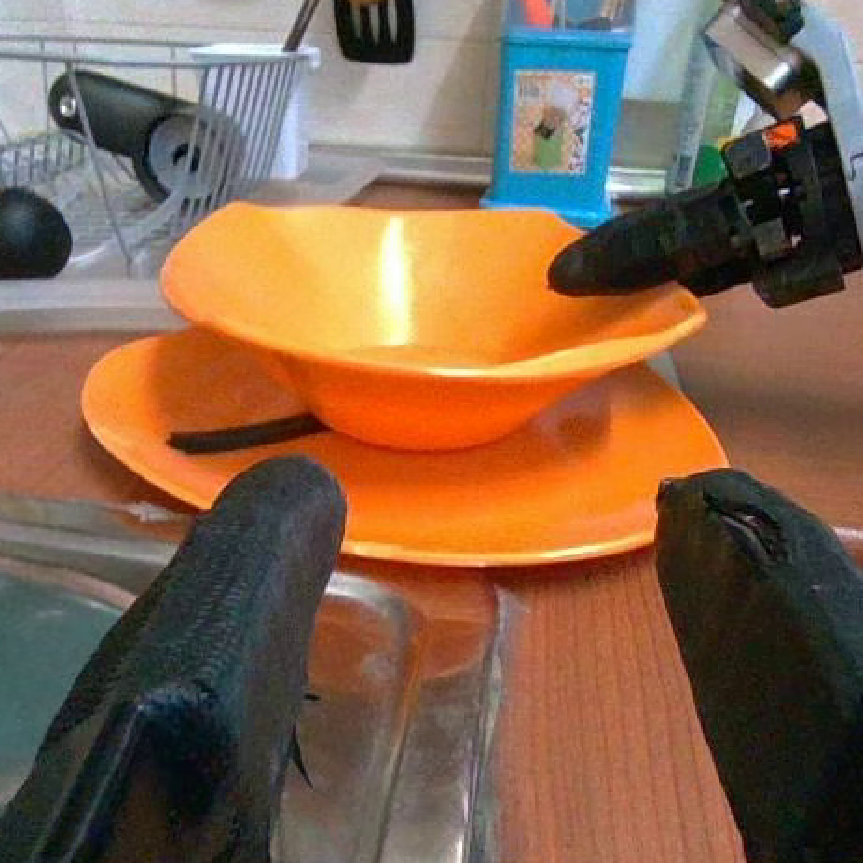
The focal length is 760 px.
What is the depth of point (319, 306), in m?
0.34
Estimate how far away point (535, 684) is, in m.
0.19
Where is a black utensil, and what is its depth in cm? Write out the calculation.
Pixel: (375, 32)
Endpoints: (336, 25), (412, 25)
Size in the image = 412 - 336 = 76 px
Physical size ≈ 7.3 cm
Depth = focal length · physical size / size in the image = 760 · 7.3 / 76 = 73.0 cm
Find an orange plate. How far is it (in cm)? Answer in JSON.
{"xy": [558, 491], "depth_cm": 25.9}
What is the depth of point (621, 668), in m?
0.20
